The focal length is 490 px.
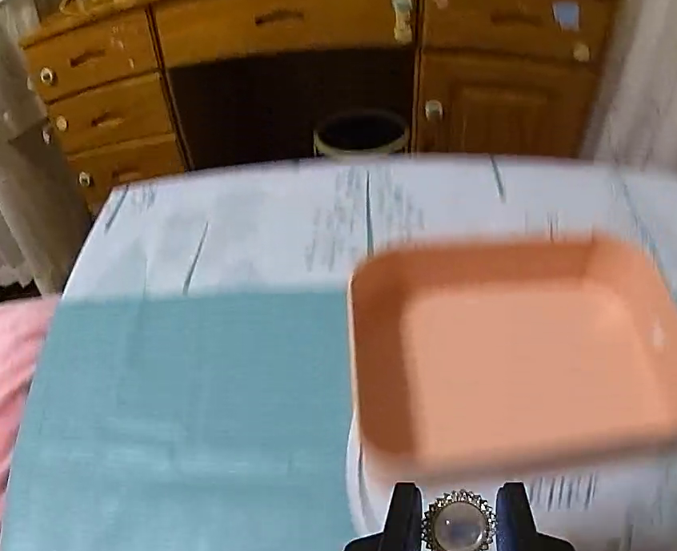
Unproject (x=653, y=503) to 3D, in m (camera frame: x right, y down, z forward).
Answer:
(0.160, 0.114, 0.195)

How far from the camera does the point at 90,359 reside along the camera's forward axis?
11.92 inches

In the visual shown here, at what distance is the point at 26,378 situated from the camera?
465mm

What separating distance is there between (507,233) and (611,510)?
0.20 meters

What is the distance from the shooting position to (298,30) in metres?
0.83

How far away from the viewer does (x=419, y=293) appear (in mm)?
298

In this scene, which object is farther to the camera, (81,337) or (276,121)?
(276,121)

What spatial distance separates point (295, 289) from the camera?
0.32 meters

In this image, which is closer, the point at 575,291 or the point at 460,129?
the point at 575,291

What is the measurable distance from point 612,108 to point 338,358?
769mm

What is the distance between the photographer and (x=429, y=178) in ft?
1.25

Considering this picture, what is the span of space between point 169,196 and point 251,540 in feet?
0.96

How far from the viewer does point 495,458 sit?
0.19 meters

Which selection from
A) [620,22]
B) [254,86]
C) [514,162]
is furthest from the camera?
[254,86]

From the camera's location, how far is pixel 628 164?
28.47 inches

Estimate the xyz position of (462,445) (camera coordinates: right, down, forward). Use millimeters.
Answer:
(61, 85, 232)

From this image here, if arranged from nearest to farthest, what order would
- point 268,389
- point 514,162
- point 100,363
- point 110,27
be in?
point 268,389, point 100,363, point 514,162, point 110,27

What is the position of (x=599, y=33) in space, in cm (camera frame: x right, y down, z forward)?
(43.5, -47.2, 73.7)

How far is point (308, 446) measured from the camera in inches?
9.66

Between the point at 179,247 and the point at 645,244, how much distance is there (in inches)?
13.71

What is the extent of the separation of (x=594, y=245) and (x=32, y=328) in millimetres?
575

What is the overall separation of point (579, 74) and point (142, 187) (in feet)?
2.59
